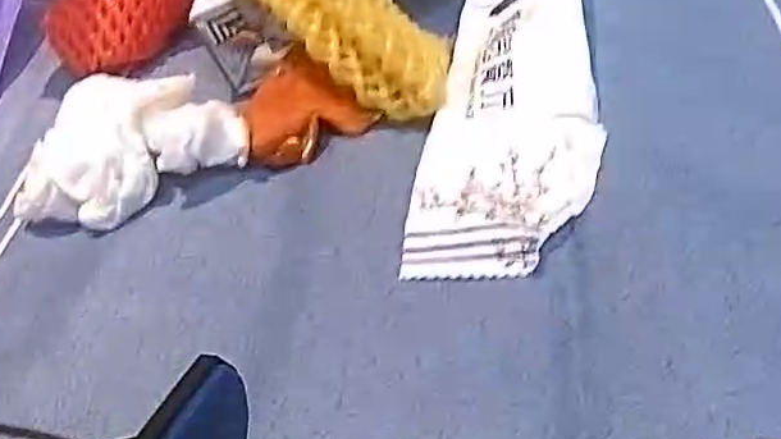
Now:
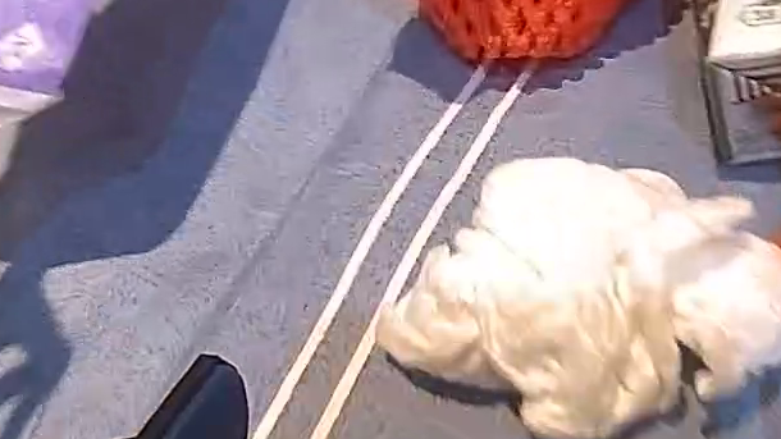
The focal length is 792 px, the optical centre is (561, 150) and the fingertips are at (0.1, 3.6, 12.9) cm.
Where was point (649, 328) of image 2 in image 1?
[134, 151]
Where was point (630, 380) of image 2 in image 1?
[126, 181]
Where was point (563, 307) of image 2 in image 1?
[89, 151]
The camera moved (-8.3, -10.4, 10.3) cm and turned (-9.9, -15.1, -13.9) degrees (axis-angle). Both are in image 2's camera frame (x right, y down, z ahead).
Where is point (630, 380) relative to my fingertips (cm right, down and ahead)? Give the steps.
Match in image 1: (126, 181)
Lens distortion: noticeable, but triangulation still works here
Corrected for the turn = (126, 181) rotated by (9.9, 15.1, 13.9) degrees = (382, -26)
Shift in y = -26 − 380 = -406 px
Pixels from centre = -26 − 150 = -176 px
Depth = (focal length × move down − pixels from centre × move ahead) / shift = (792 × (-10.4) − (-176) × 10.3) / (-406) = (-8236.8 − (-1812.8)) / (-406) = -6424 / (-406) = 15.8 cm
Right of the camera ≈ 1.4 cm
Down from the camera ≈ 4.8 cm
Offset = (right, down, depth) − fingertips = (1.4, 4.8, 15.8) − (0.1, 3.6, 12.9) = (1.3, 1.2, 2.9) cm
Between the fingers? no
